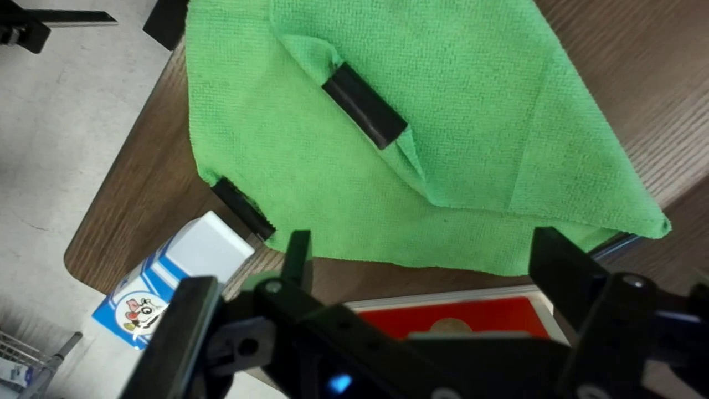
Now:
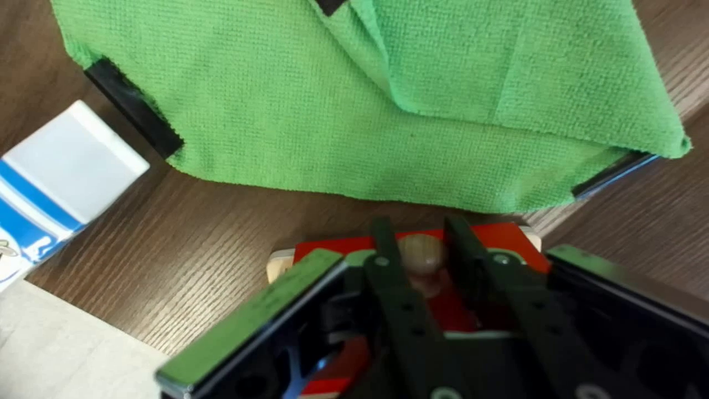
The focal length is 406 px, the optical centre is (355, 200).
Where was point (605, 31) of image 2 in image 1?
[591, 149]
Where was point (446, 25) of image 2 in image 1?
[468, 147]
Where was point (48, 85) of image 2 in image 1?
[183, 194]
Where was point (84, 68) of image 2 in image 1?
[211, 186]
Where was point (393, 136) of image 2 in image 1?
[430, 221]
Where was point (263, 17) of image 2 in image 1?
[334, 146]
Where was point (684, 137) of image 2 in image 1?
[665, 221]
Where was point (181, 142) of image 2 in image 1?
[274, 229]
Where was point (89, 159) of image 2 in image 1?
[216, 250]
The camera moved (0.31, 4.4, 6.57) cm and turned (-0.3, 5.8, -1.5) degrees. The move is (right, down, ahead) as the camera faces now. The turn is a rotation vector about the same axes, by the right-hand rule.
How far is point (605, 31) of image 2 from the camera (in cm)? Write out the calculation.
Match in image 1: (591, 149)
Lens distortion: small
Without the rotation = (591, 149) rotated by (0.3, -5.8, 1.5) degrees = (540, 155)
Disparity in y = 155 - 31 = 124 px
Pixels from centre = 155 - 200 = -45 px
Depth = (focal length × move down - pixels from centre × move ahead) / disparity = (406 × 4.4 - (-45) × 6.57) / 124 = (1786.4 - (-295.65)) / 124 = 2082.05 / 124 = 16.8 cm
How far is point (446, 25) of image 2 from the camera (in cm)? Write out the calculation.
Match in image 1: (468, 147)
Lens distortion: small
Without the rotation = (468, 147) rotated by (0.3, -5.8, 1.5) degrees = (426, 148)
Disparity in y = 148 - 25 = 123 px
Pixels from centre = 148 - 200 = -52 px
Depth = (focal length × move down - pixels from centre × move ahead) / disparity = (406 × 4.4 - (-52) × 6.57) / 123 = (1786.4 - (-341.64)) / 123 = 2128.04 / 123 = 17.3 cm
